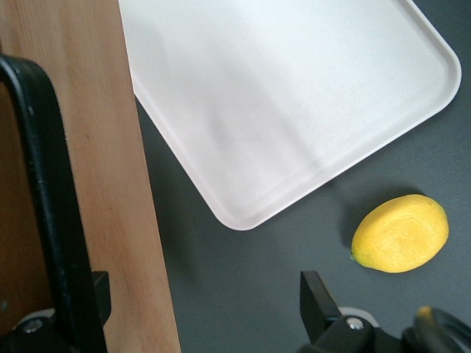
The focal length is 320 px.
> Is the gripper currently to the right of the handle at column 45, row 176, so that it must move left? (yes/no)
Yes
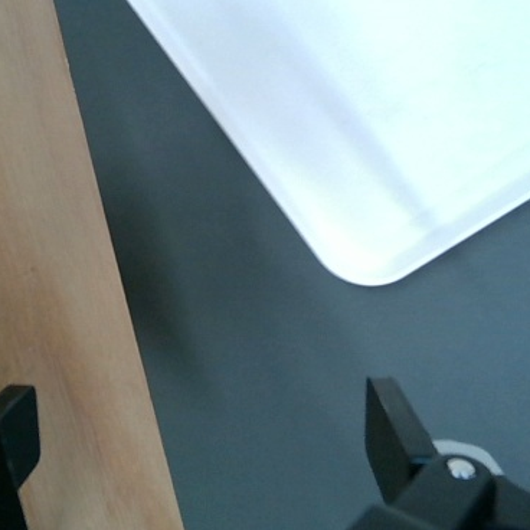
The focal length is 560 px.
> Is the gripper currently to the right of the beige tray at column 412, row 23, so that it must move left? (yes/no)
No
